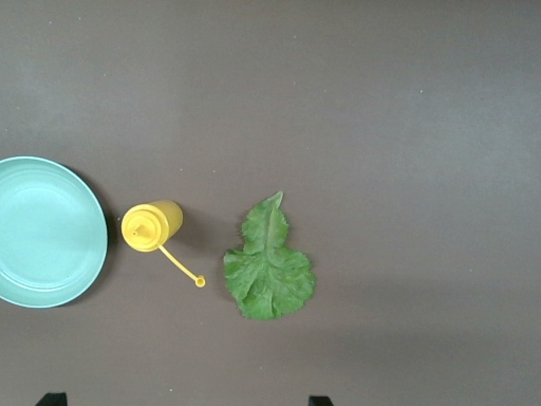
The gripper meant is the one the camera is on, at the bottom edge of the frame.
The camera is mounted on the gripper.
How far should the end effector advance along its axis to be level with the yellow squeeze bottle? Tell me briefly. 9.5 in or so.
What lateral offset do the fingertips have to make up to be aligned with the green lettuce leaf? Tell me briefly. For the green lettuce leaf: 3.2 in right.
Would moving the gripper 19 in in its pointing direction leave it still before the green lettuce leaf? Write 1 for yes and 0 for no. 0
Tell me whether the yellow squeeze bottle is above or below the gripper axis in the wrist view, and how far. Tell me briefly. You need 2.4 in up.
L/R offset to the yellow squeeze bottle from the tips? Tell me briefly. Looks like 2.1 in left.
